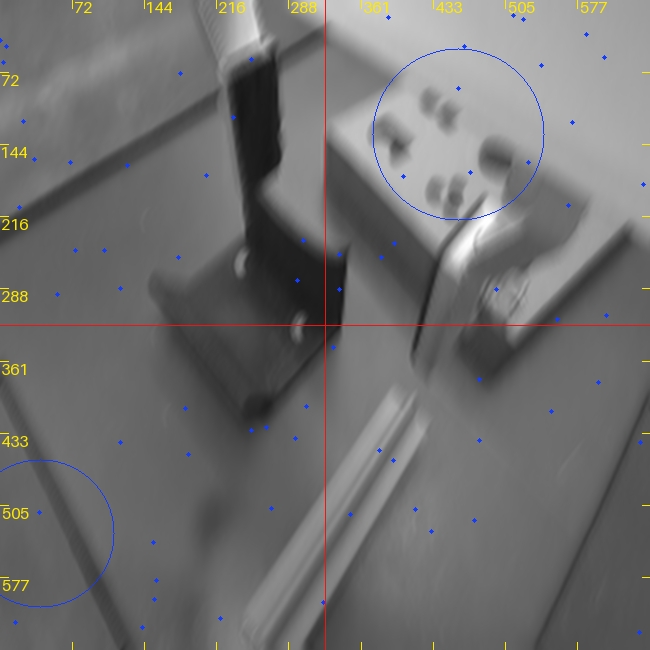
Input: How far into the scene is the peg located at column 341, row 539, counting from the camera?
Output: approximately 248 millimeters
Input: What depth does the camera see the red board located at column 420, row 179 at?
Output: approximately 355 millimeters
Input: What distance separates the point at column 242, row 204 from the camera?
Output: approximately 409 millimeters
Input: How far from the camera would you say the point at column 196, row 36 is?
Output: approximately 469 millimeters
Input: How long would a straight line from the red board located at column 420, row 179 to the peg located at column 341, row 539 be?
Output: approximately 239 millimeters
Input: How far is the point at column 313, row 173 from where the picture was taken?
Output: approximately 431 millimeters
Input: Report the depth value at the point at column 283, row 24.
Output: approximately 526 millimeters
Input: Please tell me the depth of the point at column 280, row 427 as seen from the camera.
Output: approximately 303 millimeters
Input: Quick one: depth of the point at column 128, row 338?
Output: approximately 336 millimeters
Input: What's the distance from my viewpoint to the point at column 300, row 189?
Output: approximately 421 millimeters
